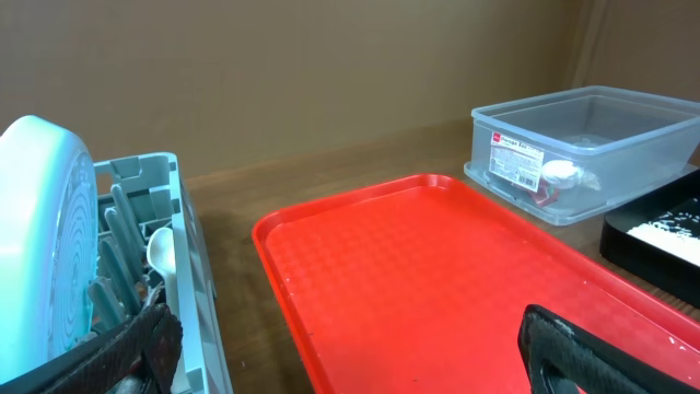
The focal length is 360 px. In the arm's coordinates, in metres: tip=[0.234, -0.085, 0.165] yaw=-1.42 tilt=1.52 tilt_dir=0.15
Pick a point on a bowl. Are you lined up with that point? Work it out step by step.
Bowl: at (38, 241)
Where the gripper would land if lowered vertically: below the image
Gap right in the image: about -0.128 m
Gap up in the image: about 0.050 m
Image right, in the arm's axes = (cos(yaw), sin(yaw)) = (cos(-1.42), sin(-1.42)) = (0.150, -0.989)
Image up, in the arm's axes = (-sin(yaw), cos(yaw)) = (0.989, 0.150)
Move = gap right * image right + gap up * image up = -0.128 * (0.150, -0.989) + 0.050 * (0.989, 0.150) = (0.030, 0.134) m
Target = tip + move = (0.234, -0.085) + (0.030, 0.134) = (0.264, 0.049) m
Distance to move = sqrt(0.030^2 + 0.134^2) = 0.137 m
Lined up (within 0.02 m)? 0.137 >= 0.02, so no
